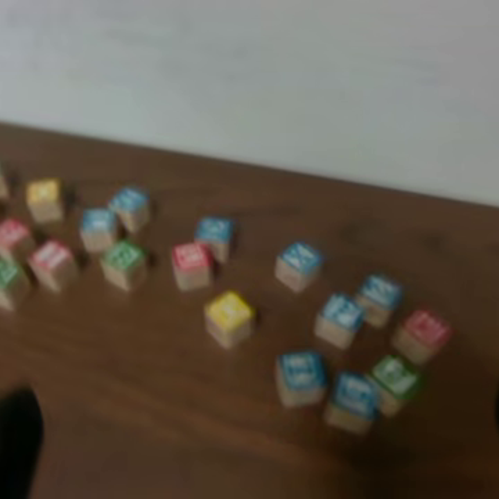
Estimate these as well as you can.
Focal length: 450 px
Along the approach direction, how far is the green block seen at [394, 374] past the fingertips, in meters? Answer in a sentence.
Projected onto the approach axis, the distance from the fingertips to the green block seen at [394, 374] comes to 0.210m.
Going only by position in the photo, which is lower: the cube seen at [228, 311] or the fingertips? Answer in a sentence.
The fingertips are lower in the photo.
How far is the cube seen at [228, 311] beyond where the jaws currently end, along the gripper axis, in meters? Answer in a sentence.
The gripper's remaining advance to be level with the cube seen at [228, 311] is 0.259m.
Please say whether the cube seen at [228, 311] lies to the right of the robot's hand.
No
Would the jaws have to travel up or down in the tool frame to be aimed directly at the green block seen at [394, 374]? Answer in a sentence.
In the gripper frame, the vertical direction toward the green block seen at [394, 374] is down.
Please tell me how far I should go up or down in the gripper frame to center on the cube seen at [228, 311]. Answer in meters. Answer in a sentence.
The gripper's vertical error to the cube seen at [228, 311], expressed in its own frame, is 0.140m down.
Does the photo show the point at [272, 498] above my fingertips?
No.
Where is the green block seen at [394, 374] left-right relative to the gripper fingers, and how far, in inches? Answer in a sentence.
To be in line with the green block seen at [394, 374], the fingertips should slide 4.2in right.
